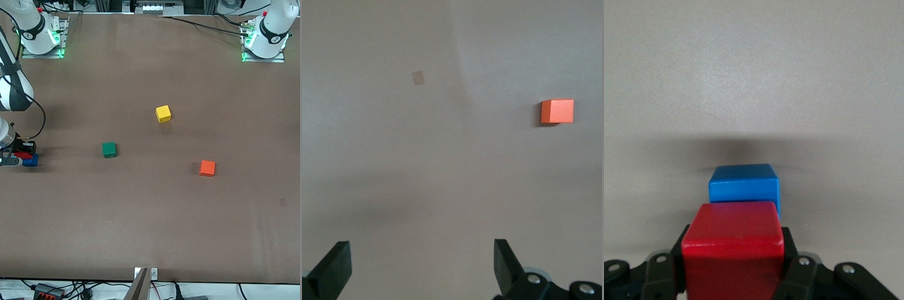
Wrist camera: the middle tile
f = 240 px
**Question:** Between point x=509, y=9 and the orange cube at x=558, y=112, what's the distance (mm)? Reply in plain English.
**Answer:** As the crow flies, point x=509, y=9 to the orange cube at x=558, y=112 is 246 mm.

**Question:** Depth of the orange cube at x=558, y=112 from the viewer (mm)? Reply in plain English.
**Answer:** Relative to the camera, the orange cube at x=558, y=112 sits at a depth of 516 mm.

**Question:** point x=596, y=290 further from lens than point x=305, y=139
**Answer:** no

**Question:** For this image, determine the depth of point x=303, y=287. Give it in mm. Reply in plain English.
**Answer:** Seen from the camera, point x=303, y=287 lies at a depth of 98 mm.

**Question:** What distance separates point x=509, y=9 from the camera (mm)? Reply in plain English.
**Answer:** Point x=509, y=9 has a depth from the camera of 533 mm.

